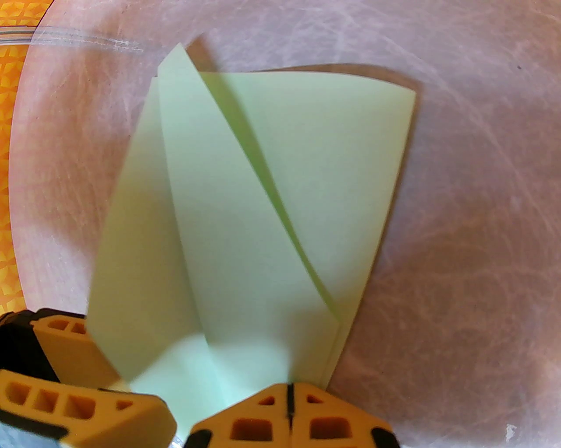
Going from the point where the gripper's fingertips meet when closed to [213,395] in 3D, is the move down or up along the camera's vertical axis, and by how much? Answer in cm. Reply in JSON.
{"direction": "down", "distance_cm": 1.8}

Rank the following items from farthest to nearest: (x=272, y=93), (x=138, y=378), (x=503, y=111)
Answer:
(x=138, y=378), (x=272, y=93), (x=503, y=111)

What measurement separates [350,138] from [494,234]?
42 millimetres

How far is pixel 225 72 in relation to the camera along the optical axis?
8.0cm

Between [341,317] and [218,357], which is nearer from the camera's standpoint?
[341,317]

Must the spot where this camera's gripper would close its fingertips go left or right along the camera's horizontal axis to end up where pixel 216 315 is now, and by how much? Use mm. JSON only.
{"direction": "left", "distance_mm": 26}

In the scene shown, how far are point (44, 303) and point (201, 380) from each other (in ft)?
0.994

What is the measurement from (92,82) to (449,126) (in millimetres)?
177

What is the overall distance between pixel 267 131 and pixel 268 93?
0.011 metres

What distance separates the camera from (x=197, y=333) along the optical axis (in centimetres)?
10.4

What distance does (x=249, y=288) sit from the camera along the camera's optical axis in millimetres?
88

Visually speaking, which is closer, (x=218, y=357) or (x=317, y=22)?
(x=317, y=22)

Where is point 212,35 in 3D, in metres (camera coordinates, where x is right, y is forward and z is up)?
(-0.025, 0.079, 0.071)

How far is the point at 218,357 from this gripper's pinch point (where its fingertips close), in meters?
0.031

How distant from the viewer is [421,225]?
0.208ft

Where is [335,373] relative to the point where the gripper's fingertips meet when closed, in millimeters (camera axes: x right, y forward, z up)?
(13, -8, 8)

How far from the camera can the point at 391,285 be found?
0.070 metres

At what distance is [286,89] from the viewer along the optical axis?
71mm

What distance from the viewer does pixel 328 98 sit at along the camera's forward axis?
0.219ft

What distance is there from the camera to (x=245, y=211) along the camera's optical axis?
82 millimetres

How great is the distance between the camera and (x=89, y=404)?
0.060m

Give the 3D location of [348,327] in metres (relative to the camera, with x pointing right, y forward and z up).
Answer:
(0.018, 0.077, -0.024)

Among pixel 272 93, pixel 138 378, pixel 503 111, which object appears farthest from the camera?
pixel 138 378

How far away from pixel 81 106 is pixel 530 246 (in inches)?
8.60

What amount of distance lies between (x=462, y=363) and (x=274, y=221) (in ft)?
0.216

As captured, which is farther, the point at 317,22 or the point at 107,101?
the point at 107,101

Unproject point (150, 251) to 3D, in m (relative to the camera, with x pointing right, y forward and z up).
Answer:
(-0.050, 0.101, -0.004)
